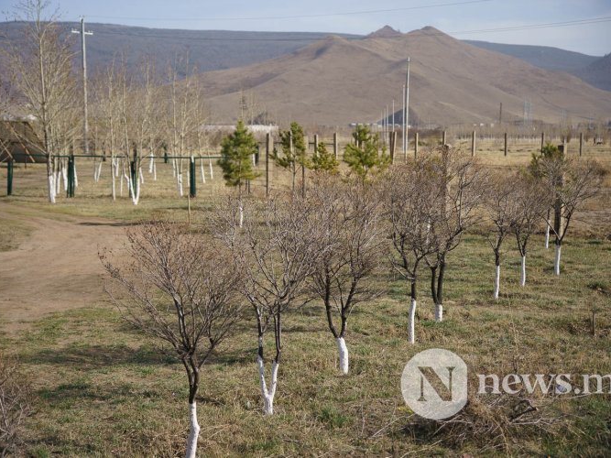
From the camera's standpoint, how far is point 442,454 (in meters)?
8.17

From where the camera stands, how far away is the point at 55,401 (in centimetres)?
996

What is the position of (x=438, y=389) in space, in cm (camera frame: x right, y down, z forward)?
(209, 253, 998)

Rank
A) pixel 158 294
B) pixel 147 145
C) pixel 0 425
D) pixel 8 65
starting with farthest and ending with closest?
pixel 147 145, pixel 8 65, pixel 158 294, pixel 0 425

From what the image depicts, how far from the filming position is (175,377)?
11.2 metres

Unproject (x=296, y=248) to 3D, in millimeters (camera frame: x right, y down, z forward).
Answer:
(-139, 297, 9523)

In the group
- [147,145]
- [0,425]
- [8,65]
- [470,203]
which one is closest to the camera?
[0,425]

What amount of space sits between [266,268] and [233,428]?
2.46 metres

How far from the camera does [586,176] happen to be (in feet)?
60.3

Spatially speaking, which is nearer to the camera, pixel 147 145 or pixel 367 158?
pixel 367 158

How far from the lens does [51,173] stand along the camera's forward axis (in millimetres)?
31939

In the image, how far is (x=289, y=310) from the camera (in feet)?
51.3

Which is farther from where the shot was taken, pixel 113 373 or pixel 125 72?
pixel 125 72

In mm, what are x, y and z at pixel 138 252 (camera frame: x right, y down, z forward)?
(-2245, 314, 8465)

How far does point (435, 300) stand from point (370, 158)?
1449cm

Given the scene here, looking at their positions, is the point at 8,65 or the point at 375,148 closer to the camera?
the point at 375,148

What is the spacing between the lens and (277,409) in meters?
9.72

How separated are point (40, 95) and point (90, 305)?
65.3 ft

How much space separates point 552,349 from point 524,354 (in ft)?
2.57

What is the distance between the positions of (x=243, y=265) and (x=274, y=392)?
2346 mm

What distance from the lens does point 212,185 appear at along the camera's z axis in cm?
3933

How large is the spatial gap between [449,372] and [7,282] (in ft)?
42.7

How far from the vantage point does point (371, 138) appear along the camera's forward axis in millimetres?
30146
